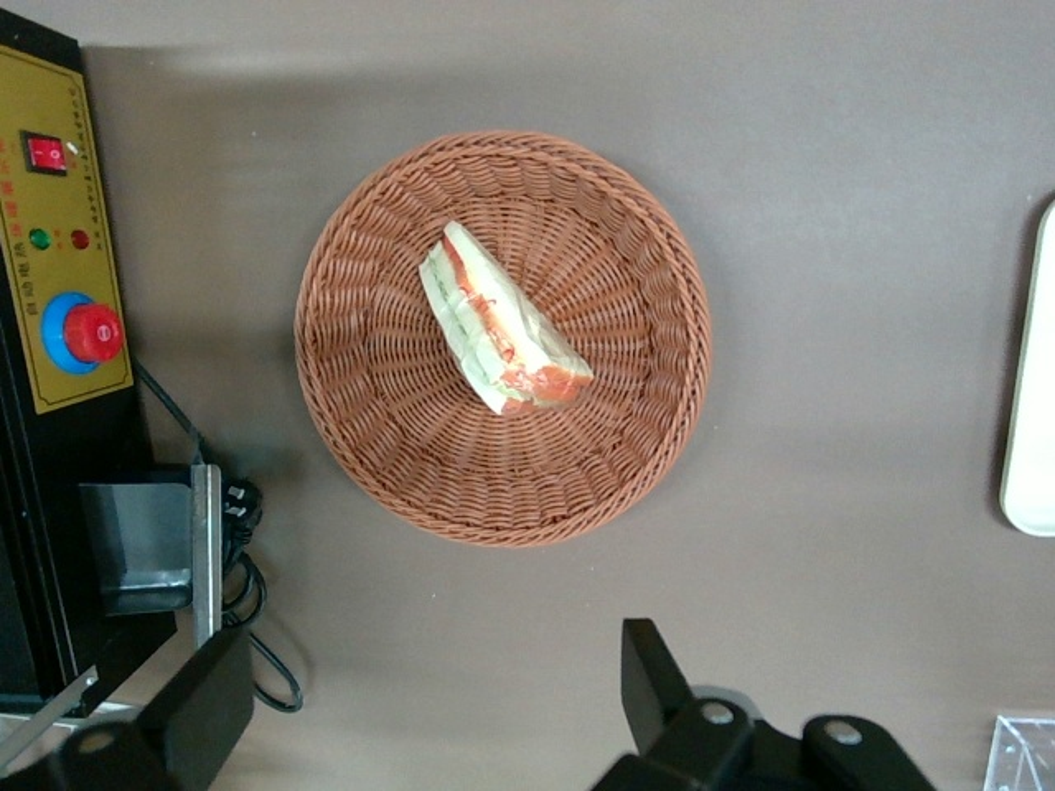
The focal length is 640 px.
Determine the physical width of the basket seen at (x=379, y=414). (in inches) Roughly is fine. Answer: Looks like 12 inches.
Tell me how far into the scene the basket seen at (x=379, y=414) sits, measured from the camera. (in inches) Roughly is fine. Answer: Estimated at 20 inches.
